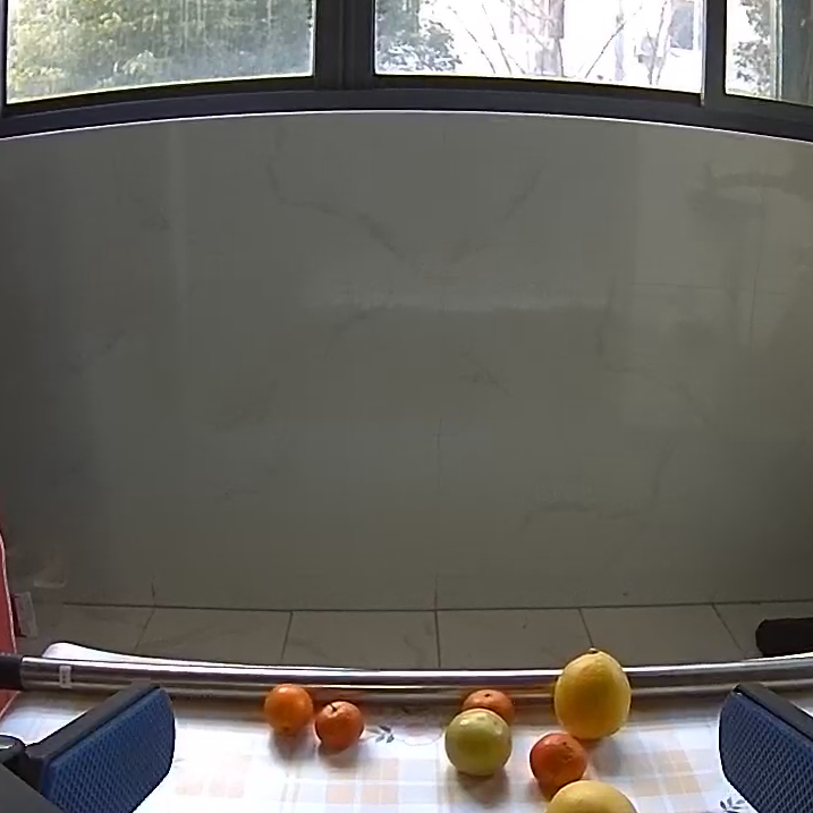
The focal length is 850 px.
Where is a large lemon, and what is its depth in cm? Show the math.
Position in the image: (594, 688)
Edge pixels: (573, 660), (610, 734)
Span in pixels = √((610 - 573)² + (734 - 660)²) = 83 px
Real span ≈ 6.1 cm
Depth = focal length × real span / span in pixels = 850 × 6.1 / 83 = 62.5 cm
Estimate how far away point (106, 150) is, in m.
1.40
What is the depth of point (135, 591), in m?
1.72
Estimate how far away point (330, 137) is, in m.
1.41
